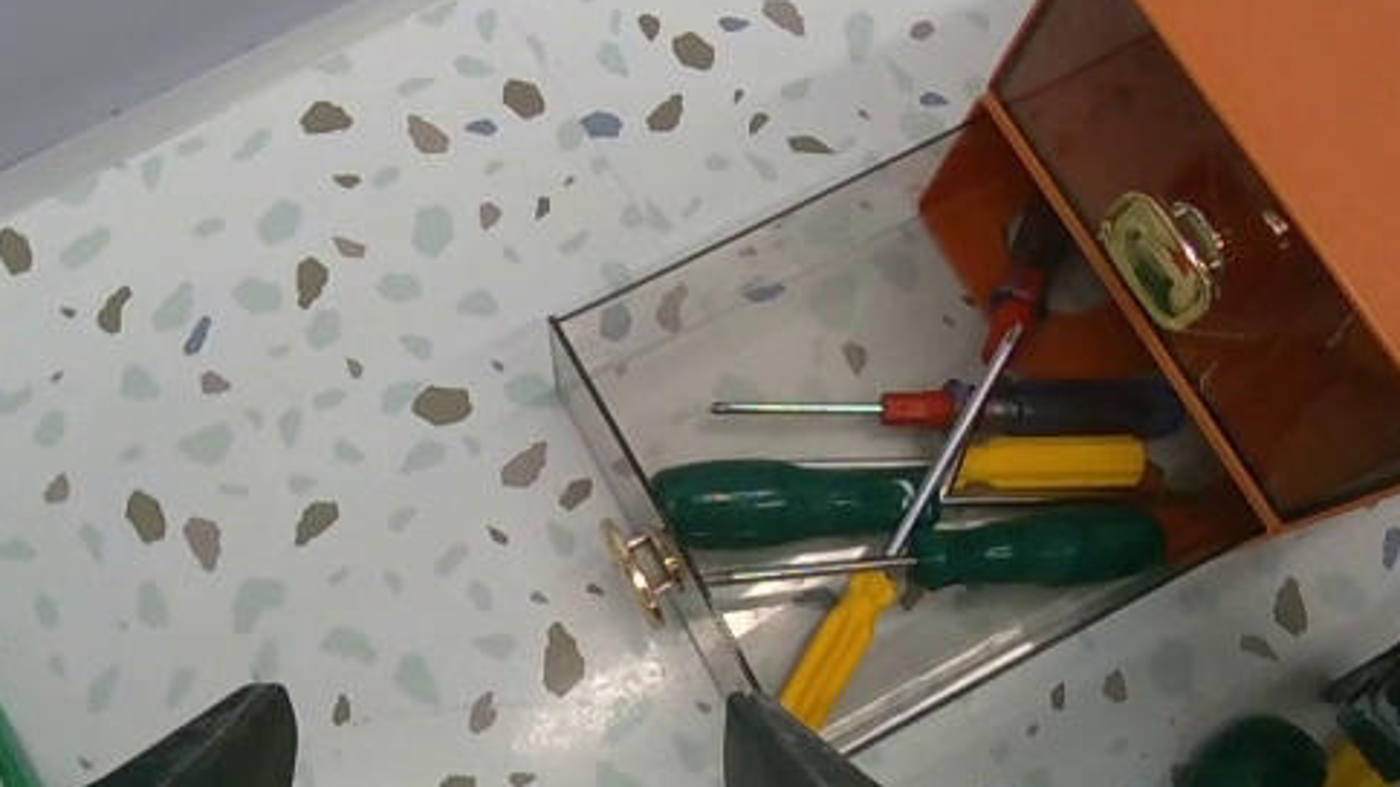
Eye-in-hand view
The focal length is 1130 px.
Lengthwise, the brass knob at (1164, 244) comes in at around 39 mm.
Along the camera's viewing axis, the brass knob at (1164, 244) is 299 mm out.
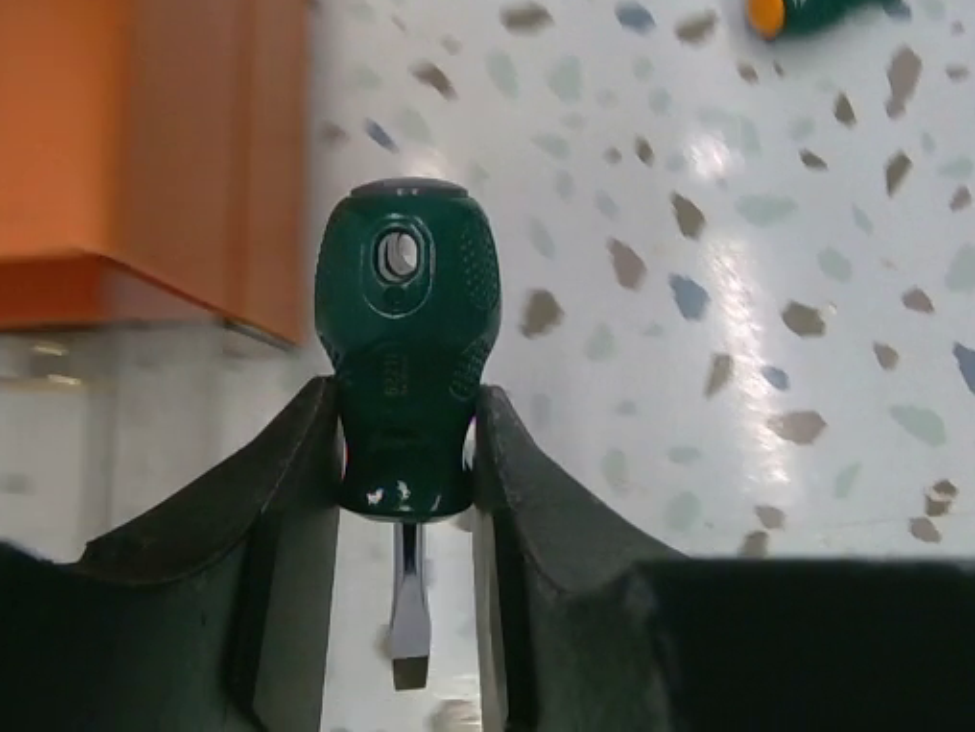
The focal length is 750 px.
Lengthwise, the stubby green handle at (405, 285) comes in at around 57 mm.
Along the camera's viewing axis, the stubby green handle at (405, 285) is 123 mm out.
